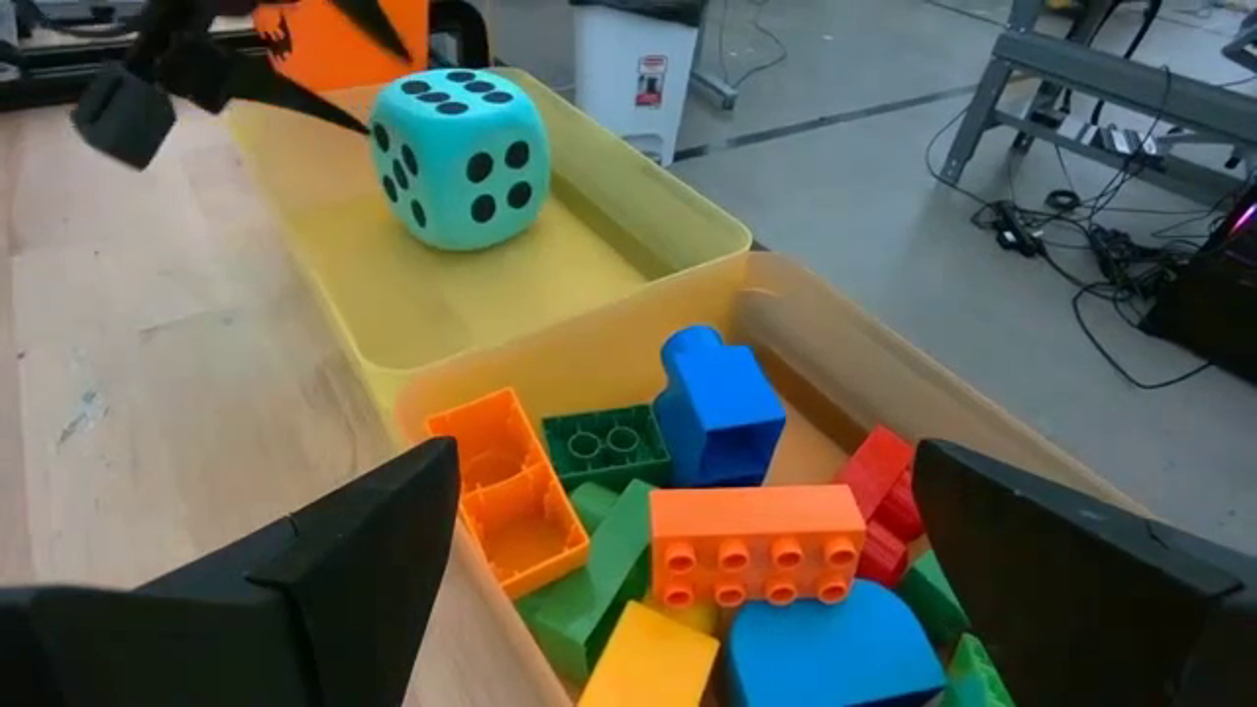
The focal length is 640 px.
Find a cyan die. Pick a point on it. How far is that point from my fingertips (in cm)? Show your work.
Where the fingertips would meet: pixel (693, 464), depth ~ 10.9 cm
Cyan die: pixel (460, 160), depth ~ 33.8 cm
Ahead = object depth - fingertip depth = 33.8 - 10.9 = 22.9 cm
Right of the fingertips ~ -10.2 cm
Down from the fingertips ~ -12.3 cm
Total distance = sqrt(ahead**2 + right**2 + down**2) = sqrt(22.9**2 + (-10.2)**2 + (-12.3)**2) = 27.9 cm
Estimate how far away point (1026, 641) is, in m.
0.080
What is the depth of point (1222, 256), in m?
1.657
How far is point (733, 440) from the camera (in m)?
0.226
